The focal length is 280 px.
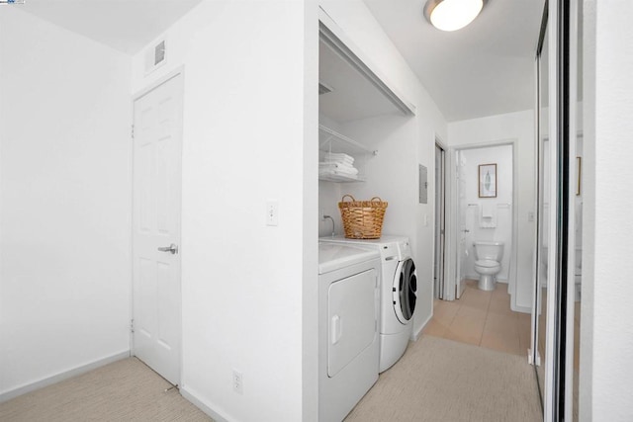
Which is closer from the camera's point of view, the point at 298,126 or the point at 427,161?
the point at 298,126

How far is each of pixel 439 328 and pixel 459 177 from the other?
86.2 inches

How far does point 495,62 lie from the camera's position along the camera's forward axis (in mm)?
2402

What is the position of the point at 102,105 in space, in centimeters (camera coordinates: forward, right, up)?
(216, -165, 82)

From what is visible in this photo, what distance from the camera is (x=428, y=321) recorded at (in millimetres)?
3008

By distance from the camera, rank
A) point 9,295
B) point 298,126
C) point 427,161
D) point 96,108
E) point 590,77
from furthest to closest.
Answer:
1. point 427,161
2. point 96,108
3. point 9,295
4. point 298,126
5. point 590,77

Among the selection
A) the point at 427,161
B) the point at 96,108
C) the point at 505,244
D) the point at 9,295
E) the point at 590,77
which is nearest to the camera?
the point at 590,77

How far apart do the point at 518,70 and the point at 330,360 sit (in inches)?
114

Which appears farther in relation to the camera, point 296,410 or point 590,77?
point 296,410

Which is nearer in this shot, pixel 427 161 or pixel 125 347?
pixel 125 347

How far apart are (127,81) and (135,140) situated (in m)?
0.50

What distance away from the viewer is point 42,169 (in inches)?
74.0

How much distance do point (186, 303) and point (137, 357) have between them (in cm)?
97

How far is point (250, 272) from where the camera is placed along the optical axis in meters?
1.41

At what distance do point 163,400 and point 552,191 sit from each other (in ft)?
7.88

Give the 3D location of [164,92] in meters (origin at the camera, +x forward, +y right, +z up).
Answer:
(1.98, -1.08, 0.84)

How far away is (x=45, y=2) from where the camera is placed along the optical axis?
5.64 feet

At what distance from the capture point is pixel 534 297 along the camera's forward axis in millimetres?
1991

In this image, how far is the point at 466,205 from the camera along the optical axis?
16.1 ft

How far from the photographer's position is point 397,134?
8.79 feet

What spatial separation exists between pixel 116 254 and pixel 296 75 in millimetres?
2044

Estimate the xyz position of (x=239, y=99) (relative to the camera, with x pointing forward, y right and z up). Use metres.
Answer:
(1.47, -0.40, 0.59)

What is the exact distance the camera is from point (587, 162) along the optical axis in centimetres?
64
